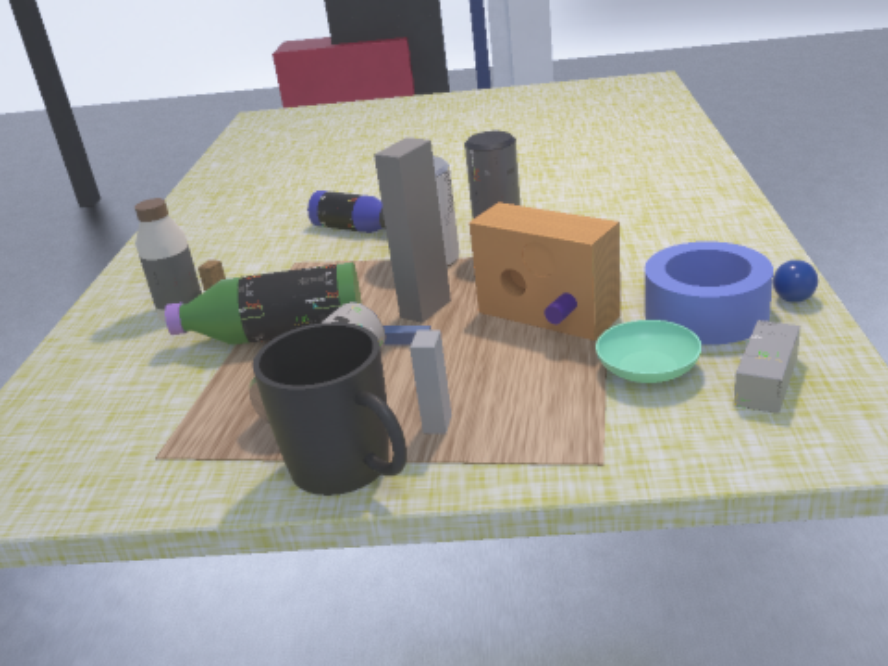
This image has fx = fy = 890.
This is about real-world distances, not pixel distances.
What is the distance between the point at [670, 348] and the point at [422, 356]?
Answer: 9.1 inches
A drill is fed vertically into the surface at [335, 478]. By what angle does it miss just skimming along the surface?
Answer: 7 deg
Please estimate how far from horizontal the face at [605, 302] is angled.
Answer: 90 deg
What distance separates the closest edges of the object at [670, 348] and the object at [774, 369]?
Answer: 1.4 inches
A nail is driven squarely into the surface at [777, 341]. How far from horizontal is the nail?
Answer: 90 deg
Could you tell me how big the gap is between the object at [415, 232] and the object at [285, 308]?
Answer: 1.4 inches
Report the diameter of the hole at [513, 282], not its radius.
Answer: 1.1 inches
